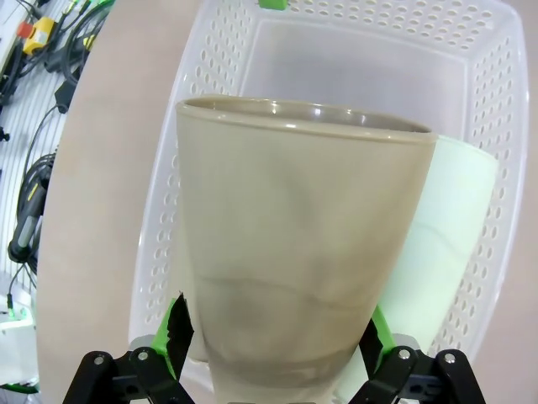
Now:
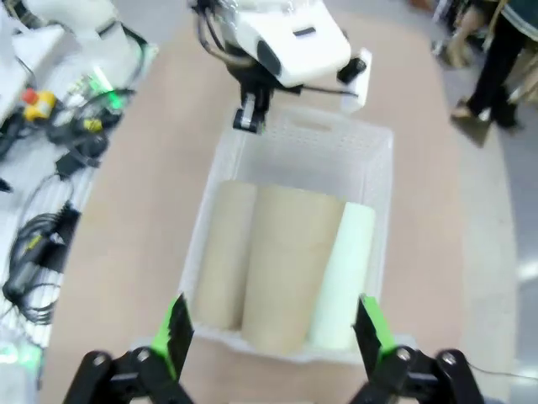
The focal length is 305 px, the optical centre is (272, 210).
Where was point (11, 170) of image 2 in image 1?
[16, 111]
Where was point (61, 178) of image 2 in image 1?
[61, 111]
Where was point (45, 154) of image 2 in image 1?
[48, 86]
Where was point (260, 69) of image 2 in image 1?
out of view
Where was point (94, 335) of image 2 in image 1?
[73, 319]
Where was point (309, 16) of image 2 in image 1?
out of view
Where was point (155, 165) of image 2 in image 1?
[132, 78]
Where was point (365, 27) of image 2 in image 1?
out of view
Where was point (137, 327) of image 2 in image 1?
[116, 316]
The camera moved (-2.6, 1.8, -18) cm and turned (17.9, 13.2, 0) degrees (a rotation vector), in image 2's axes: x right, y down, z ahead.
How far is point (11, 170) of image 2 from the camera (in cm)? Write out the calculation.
Same point in image 1: (16, 111)
Lens distortion: too large to triangulate
Estimated depth ~ 59.7 cm
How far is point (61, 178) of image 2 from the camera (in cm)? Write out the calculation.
Same point in image 1: (61, 111)
Lens distortion: too large to triangulate
Estimated depth ~ 58.8 cm
